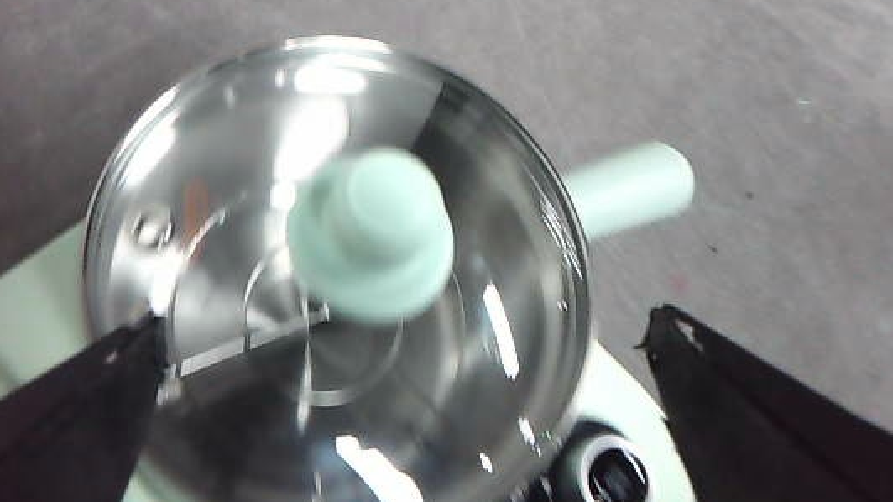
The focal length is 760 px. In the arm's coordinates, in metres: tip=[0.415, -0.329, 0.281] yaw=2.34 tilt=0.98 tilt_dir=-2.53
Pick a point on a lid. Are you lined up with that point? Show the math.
Lid: at (338, 284)
Spot straight below the gripper: (329, 478)
Error right in the image ≈ -0.003 m
Error up in the image ≈ 0.043 m
Image right, in the arm's axes = (cos(yaw), sin(yaw)) = (cos(2.34), sin(2.34)) = (-0.696, 0.718)
Image up, in the arm's axes = (-sin(yaw), cos(yaw)) = (-0.718, -0.696)
Move = error right · image right + error up · image up = -0.003 · (-0.696, 0.718) + 0.043 · (-0.718, -0.696) = (-0.029, -0.032) m
Target = tip + move = (0.415, -0.329) + (-0.029, -0.032) = (0.386, -0.361) m
Length of the move = √((-0.029)² + (-0.032)²) = 0.043 m
Lined up (within 0.02 m)? 0.043 ≥ 0.02, so no
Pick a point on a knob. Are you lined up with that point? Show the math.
Knob: at (366, 234)
Spot straight below the gripper: (329, 478)
Error right in the image ≈ 0.001 m
Error up in the image ≈ 0.049 m
Image right, in the arm's axes = (cos(yaw), sin(yaw)) = (cos(2.34), sin(2.34)) = (-0.696, 0.718)
Image up, in the arm's axes = (-sin(yaw), cos(yaw)) = (-0.718, -0.696)
Move = error right · image right + error up · image up = 0.001 · (-0.696, 0.718) + 0.049 · (-0.718, -0.696) = (-0.036, -0.033) m
Target = tip + move = (0.415, -0.329) + (-0.036, -0.033) = (0.379, -0.362) m
Length of the move = √((-0.036)² + (-0.033)²) = 0.049 m
Lined up (within 0.02 m)? 0.049 ≥ 0.02, so no
